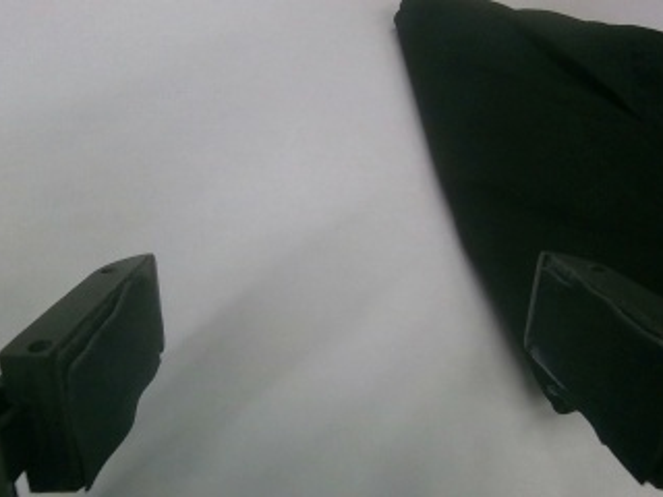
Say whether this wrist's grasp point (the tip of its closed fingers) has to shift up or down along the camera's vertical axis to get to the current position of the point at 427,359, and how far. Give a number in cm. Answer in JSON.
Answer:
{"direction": "down", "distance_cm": 3.0}

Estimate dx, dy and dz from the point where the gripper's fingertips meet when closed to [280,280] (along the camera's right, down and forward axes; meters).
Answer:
(-0.019, 0.003, 0.037)

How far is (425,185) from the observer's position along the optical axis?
18.8 cm

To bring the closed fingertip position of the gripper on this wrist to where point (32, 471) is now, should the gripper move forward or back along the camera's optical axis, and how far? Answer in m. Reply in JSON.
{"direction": "back", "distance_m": 0.051}

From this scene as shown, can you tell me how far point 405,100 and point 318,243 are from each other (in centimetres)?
8.8

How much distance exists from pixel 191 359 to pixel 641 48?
253mm

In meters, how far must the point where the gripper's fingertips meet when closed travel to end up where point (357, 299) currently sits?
0.045

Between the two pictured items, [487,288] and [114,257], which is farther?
[487,288]

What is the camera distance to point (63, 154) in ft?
0.477

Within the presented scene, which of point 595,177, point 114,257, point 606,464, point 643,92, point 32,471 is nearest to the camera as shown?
point 32,471

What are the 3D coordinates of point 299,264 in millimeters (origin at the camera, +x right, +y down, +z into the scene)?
(-11, 5, 156)

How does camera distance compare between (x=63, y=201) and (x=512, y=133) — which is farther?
(x=512, y=133)

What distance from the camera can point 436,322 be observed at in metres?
0.162

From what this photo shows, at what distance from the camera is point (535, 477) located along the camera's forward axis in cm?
14.9

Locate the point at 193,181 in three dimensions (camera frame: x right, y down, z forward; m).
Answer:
(-0.049, -0.024, 0.156)

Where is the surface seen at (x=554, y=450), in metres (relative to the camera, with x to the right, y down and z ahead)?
(0.074, 0.068, 0.155)

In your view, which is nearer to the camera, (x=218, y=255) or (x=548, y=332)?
(x=548, y=332)

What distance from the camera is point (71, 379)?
6.0cm

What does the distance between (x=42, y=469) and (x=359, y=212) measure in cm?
13.0

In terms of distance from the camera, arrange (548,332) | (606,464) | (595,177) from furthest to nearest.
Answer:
1. (595,177)
2. (606,464)
3. (548,332)

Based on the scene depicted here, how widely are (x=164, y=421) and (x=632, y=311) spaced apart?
0.113 m

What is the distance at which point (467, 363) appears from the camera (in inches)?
6.27

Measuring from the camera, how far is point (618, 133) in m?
0.202

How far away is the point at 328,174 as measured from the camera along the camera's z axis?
175mm

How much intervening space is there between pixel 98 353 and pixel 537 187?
167mm

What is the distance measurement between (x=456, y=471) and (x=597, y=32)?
0.213m

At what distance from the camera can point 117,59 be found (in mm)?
168
